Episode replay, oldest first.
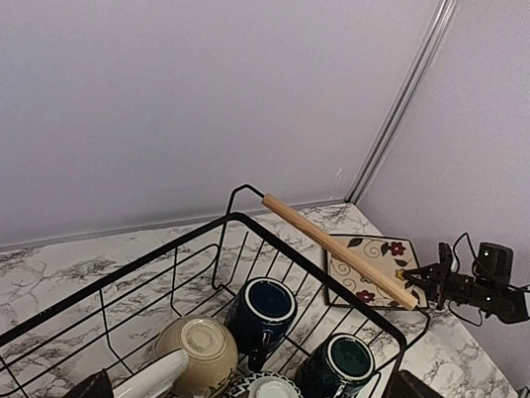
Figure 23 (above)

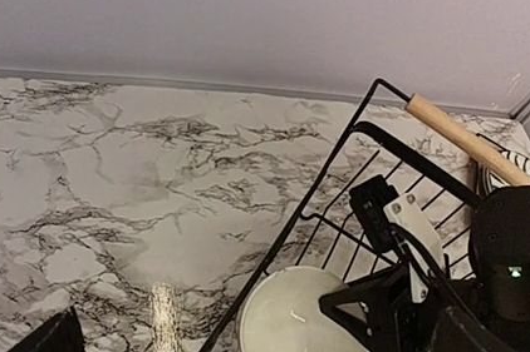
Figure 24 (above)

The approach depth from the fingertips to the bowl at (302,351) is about 14.4 cm.
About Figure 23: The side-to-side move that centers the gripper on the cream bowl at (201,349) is 5.5 cm to the left.
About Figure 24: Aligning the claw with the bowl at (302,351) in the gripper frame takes 3.9 cm to the right and 21.7 cm down.
